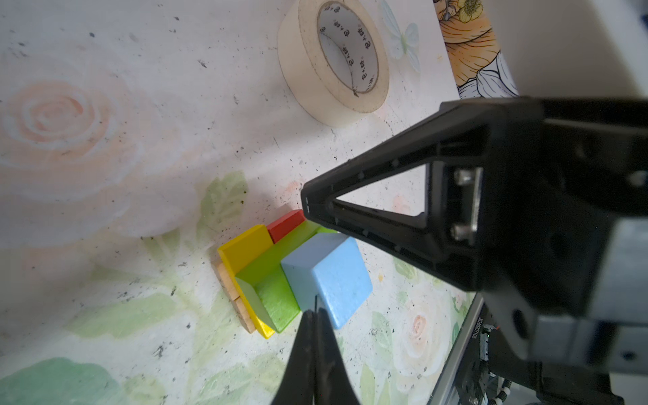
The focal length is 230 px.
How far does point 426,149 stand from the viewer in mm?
83

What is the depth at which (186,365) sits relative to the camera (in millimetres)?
139

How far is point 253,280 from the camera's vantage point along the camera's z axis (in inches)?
4.56

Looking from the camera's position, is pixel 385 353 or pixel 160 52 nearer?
pixel 160 52

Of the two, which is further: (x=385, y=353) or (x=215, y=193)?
(x=385, y=353)

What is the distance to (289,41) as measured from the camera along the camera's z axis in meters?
0.191

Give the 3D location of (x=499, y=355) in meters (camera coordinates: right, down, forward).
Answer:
(0.276, 0.225, 0.341)

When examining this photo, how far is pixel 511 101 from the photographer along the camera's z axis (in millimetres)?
75

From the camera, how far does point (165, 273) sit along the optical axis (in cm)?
13.9

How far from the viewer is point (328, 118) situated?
22.1 centimetres

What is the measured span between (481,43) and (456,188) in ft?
1.901

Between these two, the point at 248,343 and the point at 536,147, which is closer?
the point at 536,147

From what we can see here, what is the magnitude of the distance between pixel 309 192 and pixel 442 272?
0.066m

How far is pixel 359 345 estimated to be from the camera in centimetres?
22.6

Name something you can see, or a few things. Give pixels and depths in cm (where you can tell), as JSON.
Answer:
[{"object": "tape roll", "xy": [333, 63]}, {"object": "light blue cube", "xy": [329, 273], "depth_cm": 10.1}, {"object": "yellow bar", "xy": [245, 245], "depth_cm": 14.1}, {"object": "green bar", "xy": [270, 277], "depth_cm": 11.6}, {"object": "red bar", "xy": [285, 224], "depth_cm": 15.8}]

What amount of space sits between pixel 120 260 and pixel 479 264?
0.576 feet

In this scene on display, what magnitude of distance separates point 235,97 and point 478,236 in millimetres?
177

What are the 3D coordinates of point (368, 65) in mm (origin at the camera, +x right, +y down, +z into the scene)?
(57, -131, 246)
